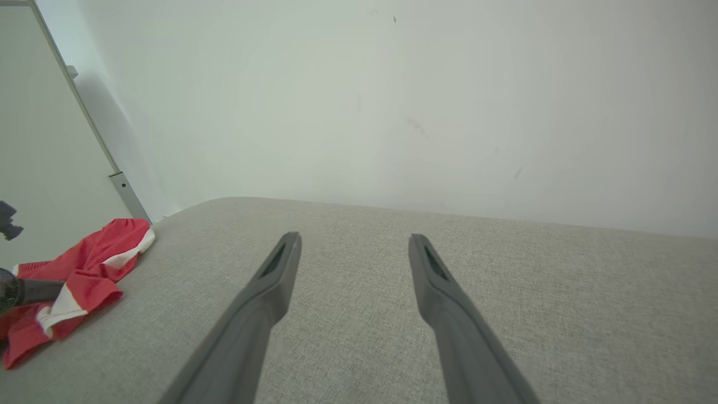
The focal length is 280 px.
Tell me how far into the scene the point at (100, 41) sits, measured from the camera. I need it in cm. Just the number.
82.9
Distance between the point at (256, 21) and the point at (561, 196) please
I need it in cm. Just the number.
62.2
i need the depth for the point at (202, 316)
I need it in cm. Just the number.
22.5
